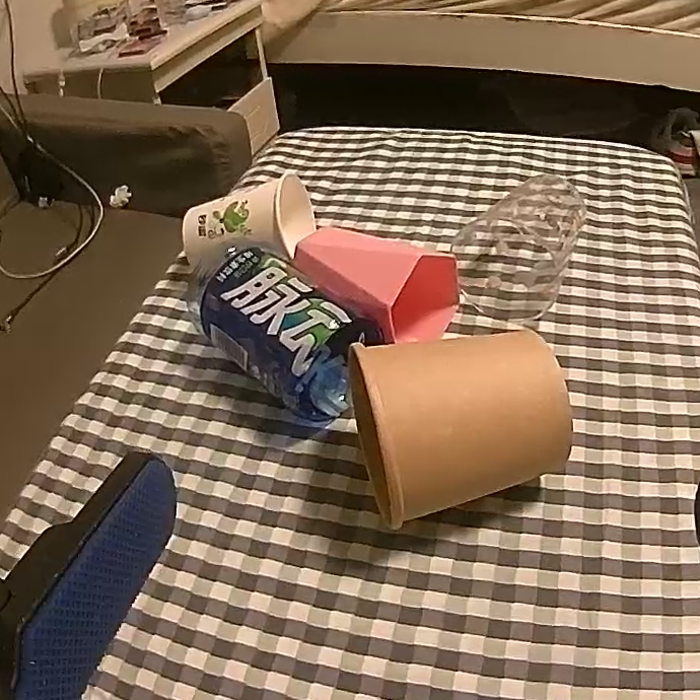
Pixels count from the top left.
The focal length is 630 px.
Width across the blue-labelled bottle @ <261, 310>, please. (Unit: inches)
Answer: 2.3
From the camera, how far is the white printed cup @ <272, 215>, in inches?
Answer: 15.7
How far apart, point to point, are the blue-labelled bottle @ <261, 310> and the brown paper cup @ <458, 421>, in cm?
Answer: 13.0
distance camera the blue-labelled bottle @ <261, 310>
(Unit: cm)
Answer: 32.5
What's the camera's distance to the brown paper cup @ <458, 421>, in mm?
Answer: 257
